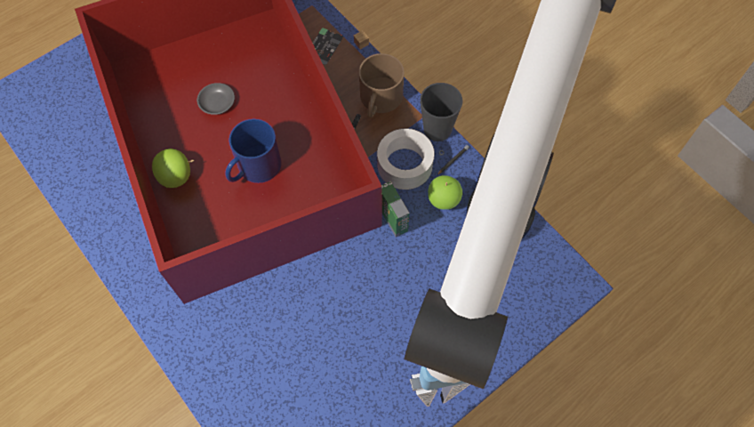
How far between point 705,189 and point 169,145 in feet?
5.775

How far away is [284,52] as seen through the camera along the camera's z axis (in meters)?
1.620

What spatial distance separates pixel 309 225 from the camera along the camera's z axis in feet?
4.294

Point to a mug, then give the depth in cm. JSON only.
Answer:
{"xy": [381, 77], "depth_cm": 158.8}

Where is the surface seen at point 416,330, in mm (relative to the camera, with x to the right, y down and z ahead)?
(49, 144, 916)

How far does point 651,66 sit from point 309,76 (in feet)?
5.242

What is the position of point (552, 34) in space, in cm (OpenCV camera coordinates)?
(22.2, -22.7, 94.2)

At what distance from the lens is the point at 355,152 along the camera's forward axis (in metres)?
1.346

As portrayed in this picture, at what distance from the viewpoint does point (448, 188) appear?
1412 millimetres

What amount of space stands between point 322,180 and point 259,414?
46.7 centimetres

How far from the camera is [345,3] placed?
277.9 cm

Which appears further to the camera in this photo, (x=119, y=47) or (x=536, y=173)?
(x=119, y=47)

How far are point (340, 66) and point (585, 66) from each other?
4.408 ft

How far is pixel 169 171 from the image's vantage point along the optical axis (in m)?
1.420

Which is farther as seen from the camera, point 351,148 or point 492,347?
point 351,148

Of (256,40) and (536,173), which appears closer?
(536,173)

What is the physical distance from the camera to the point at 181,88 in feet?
5.188

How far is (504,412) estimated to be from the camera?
2139 mm

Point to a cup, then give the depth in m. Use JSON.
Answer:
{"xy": [440, 106], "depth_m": 1.514}
